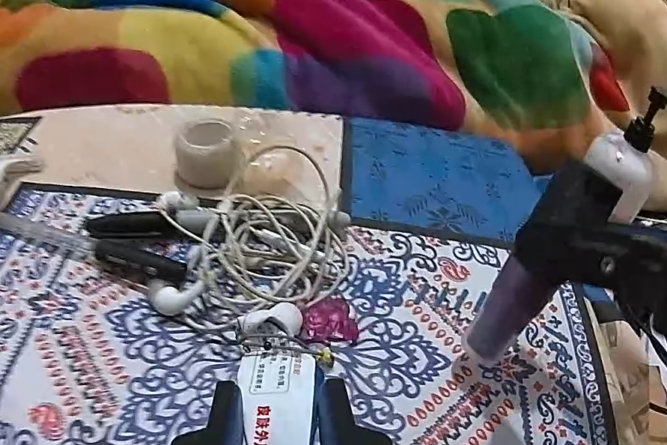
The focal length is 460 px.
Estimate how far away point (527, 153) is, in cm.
34.5
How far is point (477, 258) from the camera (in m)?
0.223
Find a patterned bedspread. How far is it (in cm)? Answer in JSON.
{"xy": [439, 398], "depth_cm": 17.3}
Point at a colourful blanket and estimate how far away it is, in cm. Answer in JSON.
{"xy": [281, 37], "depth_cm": 34.6}
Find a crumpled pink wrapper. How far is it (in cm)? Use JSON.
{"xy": [330, 321], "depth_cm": 19.3}
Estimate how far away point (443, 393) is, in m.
0.174
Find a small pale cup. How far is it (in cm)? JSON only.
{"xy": [207, 151], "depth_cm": 22.7}
